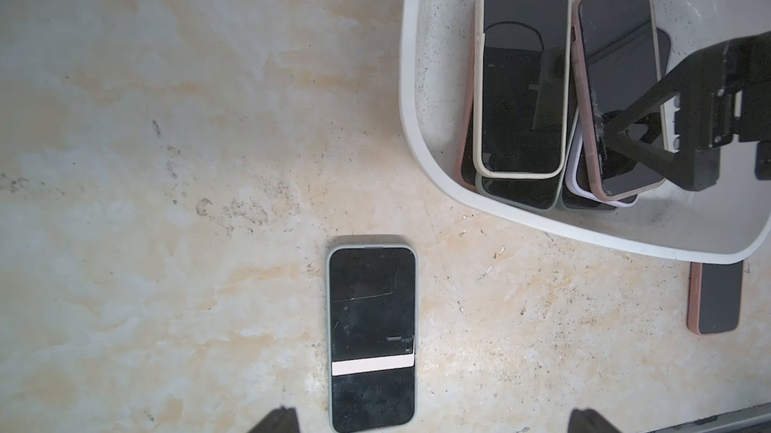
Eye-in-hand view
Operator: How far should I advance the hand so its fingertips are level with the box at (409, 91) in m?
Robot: 0.135 m
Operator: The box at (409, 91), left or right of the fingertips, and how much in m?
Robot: 0.007 m to the left
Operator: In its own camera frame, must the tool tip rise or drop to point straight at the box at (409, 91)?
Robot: up
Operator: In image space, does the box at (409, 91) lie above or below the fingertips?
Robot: above
